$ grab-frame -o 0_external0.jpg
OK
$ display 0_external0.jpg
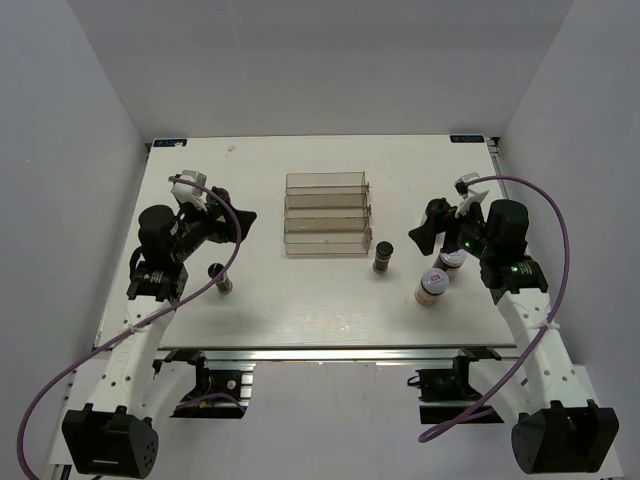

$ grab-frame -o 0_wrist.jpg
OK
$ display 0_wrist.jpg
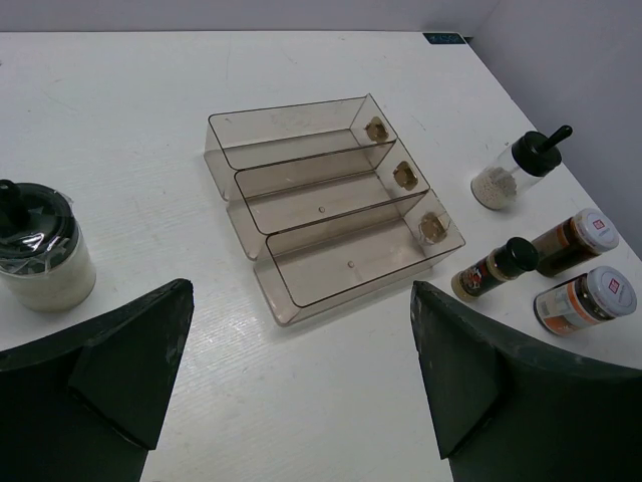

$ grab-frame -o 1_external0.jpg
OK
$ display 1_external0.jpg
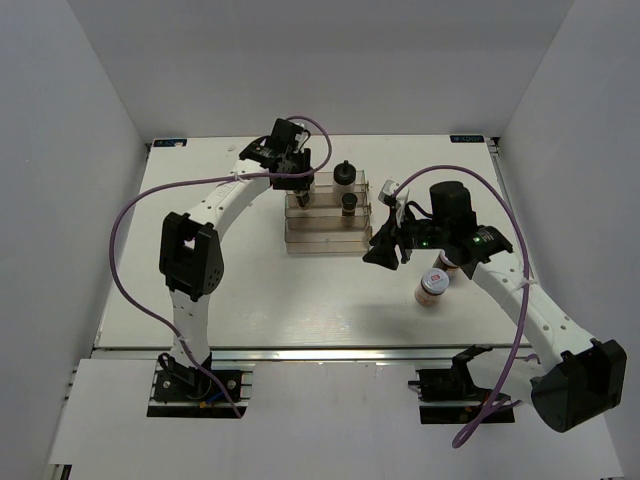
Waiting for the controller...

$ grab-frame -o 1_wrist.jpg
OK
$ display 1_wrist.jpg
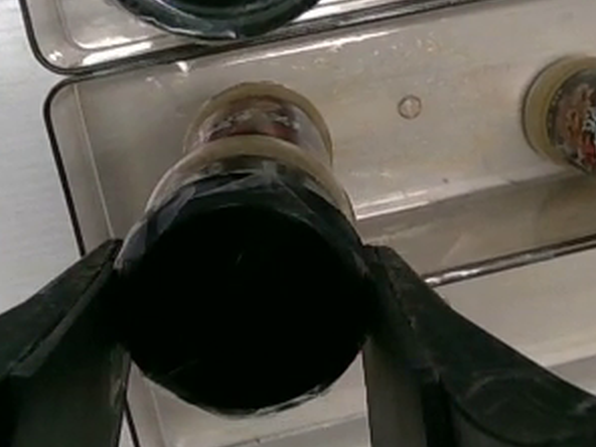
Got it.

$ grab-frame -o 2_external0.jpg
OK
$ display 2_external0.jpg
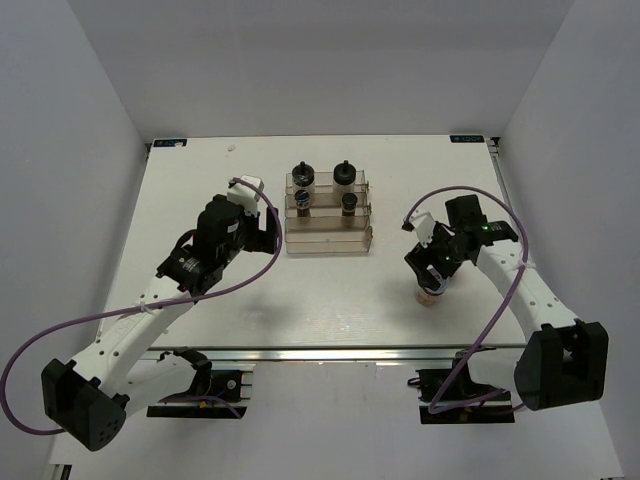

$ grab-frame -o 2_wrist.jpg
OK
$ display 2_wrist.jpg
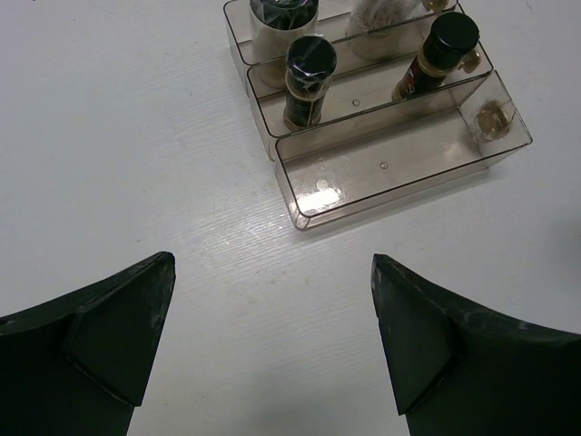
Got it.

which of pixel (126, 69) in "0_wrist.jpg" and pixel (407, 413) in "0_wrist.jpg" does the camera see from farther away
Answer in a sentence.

When pixel (126, 69) in "0_wrist.jpg" and pixel (407, 413) in "0_wrist.jpg" are compared by camera distance, the farther is pixel (126, 69) in "0_wrist.jpg".

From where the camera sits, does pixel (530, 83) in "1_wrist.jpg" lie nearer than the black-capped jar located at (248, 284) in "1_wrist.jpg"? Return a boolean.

false

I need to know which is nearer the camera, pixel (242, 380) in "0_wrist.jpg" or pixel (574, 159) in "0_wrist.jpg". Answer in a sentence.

Of pixel (242, 380) in "0_wrist.jpg" and pixel (574, 159) in "0_wrist.jpg", the camera is closer to pixel (242, 380) in "0_wrist.jpg".

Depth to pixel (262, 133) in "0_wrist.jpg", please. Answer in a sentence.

Pixel (262, 133) in "0_wrist.jpg" has a depth from the camera of 51.0 centimeters.

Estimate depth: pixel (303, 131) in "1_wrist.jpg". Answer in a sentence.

Judging by eye, pixel (303, 131) in "1_wrist.jpg" is 19.0 centimeters from the camera.

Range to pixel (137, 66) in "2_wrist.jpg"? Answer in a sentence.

From where the picture was taken, pixel (137, 66) in "2_wrist.jpg" is about 40.0 centimeters away.

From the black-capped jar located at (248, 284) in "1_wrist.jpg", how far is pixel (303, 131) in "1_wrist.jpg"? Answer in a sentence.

Pixel (303, 131) in "1_wrist.jpg" lies at a distance from the black-capped jar located at (248, 284) in "1_wrist.jpg" of about 7.2 centimeters.

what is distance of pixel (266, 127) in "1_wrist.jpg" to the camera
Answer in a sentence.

Pixel (266, 127) in "1_wrist.jpg" lies at roughly 17.6 centimeters from the camera.

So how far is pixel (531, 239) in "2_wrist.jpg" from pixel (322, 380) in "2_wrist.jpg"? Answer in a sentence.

distance from pixel (531, 239) in "2_wrist.jpg" to pixel (322, 380) in "2_wrist.jpg" is roughly 26.2 centimeters

